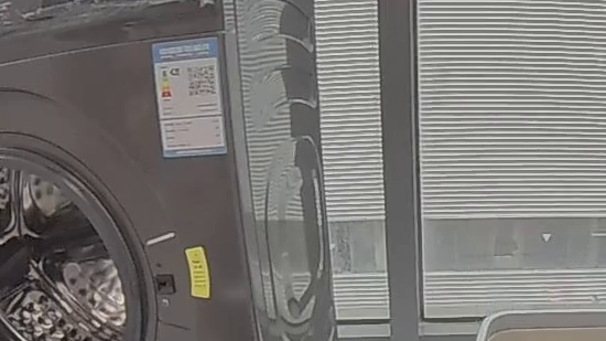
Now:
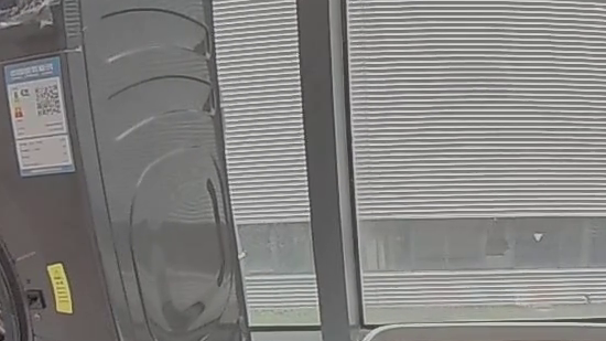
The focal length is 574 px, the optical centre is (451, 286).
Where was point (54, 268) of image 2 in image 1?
[193, 252]
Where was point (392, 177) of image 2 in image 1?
[457, 172]
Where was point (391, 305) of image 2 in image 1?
[451, 298]
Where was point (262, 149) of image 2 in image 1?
[330, 143]
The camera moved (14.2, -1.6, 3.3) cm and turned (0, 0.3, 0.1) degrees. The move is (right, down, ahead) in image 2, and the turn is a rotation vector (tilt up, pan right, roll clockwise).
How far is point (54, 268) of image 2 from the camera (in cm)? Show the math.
Same point in image 1: (193, 252)
Lens distortion: too large to triangulate
Depth by eye ≈ 51.7 cm
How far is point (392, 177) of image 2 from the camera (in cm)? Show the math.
Same point in image 1: (457, 172)
Lens distortion: small
Corrected for the turn = (457, 172) rotated by (0, -0.3, -0.1) degrees = (454, 172)
Shift in x = 454 − 392 = 62 px
Pixels from centre = 454 − 451 = 3 px
Depth = (focal length × move right − pixels from centre × move ahead) ÷ shift = (574 × 14.2 − 3 × 3.3) ÷ 62 = (8150.8 − 9.9) ÷ 62 = 8140.9 ÷ 62 = 131.3 cm
